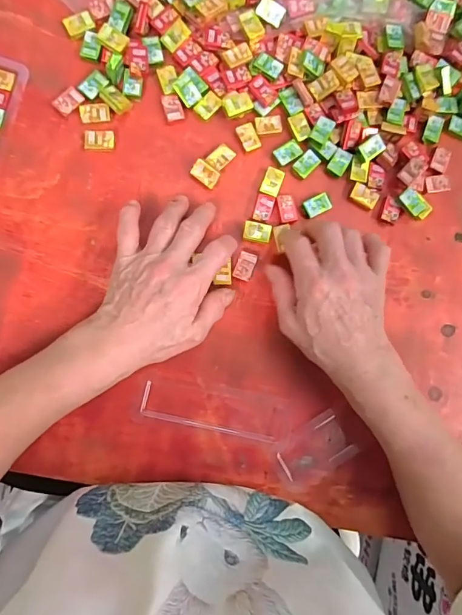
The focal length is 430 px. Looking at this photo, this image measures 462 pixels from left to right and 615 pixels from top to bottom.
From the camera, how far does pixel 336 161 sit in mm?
407

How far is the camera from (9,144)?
37.4 cm

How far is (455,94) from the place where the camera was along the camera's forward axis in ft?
1.391

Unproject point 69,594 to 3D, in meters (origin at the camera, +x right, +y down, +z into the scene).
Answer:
(-0.086, 0.153, 0.227)

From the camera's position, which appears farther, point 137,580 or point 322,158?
point 322,158

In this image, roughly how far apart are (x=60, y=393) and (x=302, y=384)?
0.205 metres

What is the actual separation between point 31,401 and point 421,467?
0.293m

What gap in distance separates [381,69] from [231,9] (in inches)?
5.98

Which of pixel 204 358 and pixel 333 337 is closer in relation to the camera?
pixel 333 337

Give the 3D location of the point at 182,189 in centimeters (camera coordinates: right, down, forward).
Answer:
(-4.5, -10.9, 39.3)

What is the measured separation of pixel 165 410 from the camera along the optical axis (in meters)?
0.374

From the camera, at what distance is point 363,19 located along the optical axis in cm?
42.4

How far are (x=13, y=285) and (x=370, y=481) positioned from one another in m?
0.361

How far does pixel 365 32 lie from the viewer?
0.417m

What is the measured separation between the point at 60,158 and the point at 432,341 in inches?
15.25

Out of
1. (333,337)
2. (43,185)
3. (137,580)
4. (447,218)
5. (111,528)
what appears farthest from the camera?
(447,218)

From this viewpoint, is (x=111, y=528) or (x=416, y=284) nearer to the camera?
(x=111, y=528)

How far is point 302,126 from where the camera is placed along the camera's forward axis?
405 millimetres

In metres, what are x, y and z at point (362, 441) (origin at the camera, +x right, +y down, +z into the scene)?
(0.119, 0.122, 0.385)

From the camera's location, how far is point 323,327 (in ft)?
1.096

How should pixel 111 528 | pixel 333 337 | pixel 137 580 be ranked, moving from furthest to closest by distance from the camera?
pixel 333 337 → pixel 111 528 → pixel 137 580

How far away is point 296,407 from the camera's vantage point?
38.7cm

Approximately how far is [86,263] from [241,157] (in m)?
0.173
